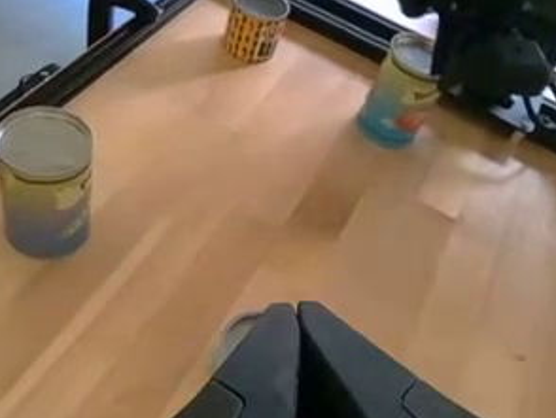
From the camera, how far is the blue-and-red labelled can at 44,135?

I'd estimate 43.4 centimeters.

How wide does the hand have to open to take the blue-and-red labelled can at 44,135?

Best guess: 6.1 centimeters.

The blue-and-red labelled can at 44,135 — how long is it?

Maybe 11.5 centimeters.

